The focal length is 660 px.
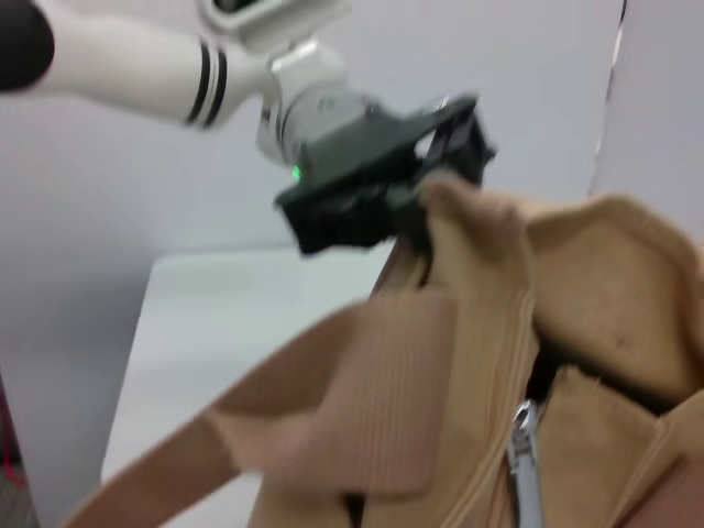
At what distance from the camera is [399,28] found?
0.80 metres

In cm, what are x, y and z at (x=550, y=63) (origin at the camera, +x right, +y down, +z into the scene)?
(24.1, -25.6, 84.8)

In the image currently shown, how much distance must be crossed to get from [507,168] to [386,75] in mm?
212

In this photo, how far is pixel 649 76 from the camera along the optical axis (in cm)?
81.3

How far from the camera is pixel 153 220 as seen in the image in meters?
0.83

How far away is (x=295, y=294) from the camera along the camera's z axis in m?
0.77

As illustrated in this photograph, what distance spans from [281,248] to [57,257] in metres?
0.27

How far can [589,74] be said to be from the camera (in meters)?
0.86

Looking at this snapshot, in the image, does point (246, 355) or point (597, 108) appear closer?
point (246, 355)

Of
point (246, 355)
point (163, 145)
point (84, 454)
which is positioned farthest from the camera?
point (84, 454)

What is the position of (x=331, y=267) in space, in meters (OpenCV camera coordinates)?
(-0.035, 0.003, 0.833)

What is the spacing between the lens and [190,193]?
824 millimetres

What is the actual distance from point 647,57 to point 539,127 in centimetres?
14.8

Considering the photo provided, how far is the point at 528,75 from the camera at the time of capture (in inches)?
33.44

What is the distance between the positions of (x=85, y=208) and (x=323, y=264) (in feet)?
0.96

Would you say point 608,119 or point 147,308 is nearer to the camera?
point 147,308

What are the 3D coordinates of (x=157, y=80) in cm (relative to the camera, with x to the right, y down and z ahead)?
(-12.3, -11.3, 40.9)

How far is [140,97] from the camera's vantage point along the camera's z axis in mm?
413

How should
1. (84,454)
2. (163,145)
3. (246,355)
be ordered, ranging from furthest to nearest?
(84,454)
(163,145)
(246,355)

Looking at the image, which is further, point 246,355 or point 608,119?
point 608,119

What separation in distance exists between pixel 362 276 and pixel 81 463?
1.656 feet

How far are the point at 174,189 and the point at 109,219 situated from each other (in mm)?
86

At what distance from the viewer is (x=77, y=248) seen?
825 millimetres
